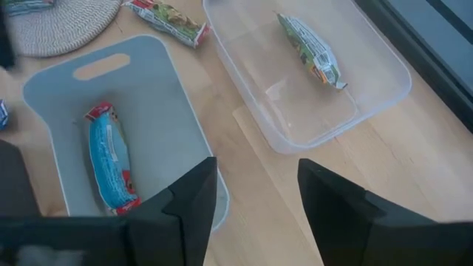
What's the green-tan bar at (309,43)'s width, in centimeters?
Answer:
Best guess: 3.2 cm.
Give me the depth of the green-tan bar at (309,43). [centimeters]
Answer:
The green-tan bar at (309,43) sits about 29.1 cm away.
